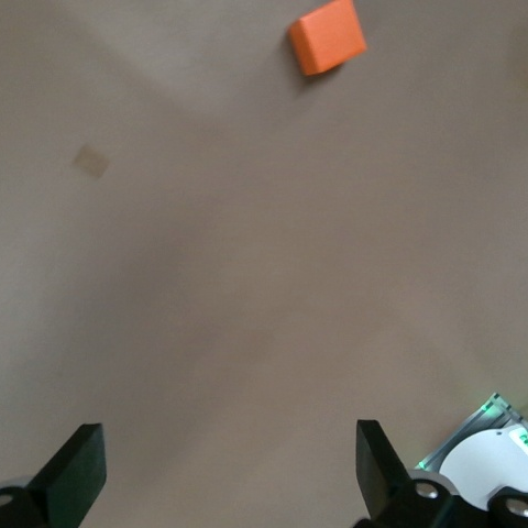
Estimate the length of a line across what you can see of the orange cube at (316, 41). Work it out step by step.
Physical size: about 6.5 cm
Opposite edges: (294, 52), (359, 22)
Apparent size = sqrt((359 - 294)^2 + (52 - 22)^2) = 72 px
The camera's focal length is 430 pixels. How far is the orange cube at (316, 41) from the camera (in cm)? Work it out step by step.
Distance = focal length * physical size / apparent size = 430 * 6.5 / 72 = 38.8 cm
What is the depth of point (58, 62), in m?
0.388
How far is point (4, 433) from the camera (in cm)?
50.7
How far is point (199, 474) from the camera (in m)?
0.587
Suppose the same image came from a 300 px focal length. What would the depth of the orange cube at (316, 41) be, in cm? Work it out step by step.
Distance = focal length * physical size / apparent size = 300 * 6.5 / 72 = 27.1 cm
